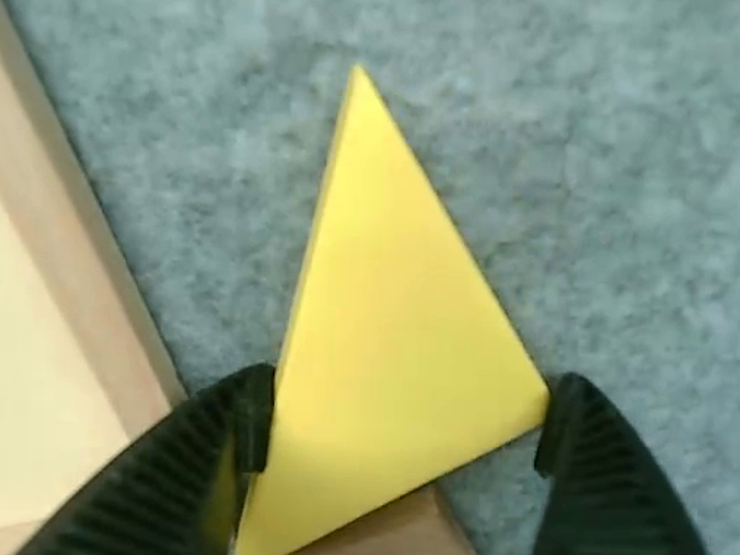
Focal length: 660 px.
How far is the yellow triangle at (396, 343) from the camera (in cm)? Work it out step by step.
Physical size ≈ 4.3 cm
Edges: (291, 318), (541, 378)
Size in pixels = √((541 - 291)² + (378 - 318)²) = 257 px
Distance = focal length × physical size / size in pixels = 660 × 4.3 / 257 = 11.0 cm
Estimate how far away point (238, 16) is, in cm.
9.2
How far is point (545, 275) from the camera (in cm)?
11.1
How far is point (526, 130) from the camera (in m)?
0.100
